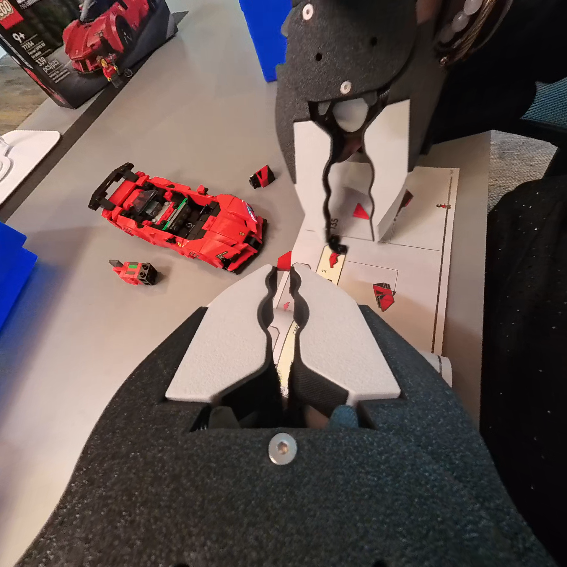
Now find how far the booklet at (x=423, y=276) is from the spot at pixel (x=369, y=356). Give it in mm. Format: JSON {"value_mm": 142}
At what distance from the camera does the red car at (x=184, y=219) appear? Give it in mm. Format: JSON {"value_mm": 249}
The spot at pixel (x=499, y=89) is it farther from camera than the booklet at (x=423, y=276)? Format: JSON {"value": true}
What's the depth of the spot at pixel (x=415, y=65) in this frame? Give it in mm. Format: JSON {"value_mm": 133}
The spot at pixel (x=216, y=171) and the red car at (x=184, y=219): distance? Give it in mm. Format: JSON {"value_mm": 82}
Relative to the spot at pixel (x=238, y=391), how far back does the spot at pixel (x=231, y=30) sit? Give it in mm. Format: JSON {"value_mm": 376}
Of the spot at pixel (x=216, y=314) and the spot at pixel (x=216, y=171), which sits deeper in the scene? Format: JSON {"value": "spot at pixel (x=216, y=171)"}
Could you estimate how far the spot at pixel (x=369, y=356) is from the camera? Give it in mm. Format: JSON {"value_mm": 75}
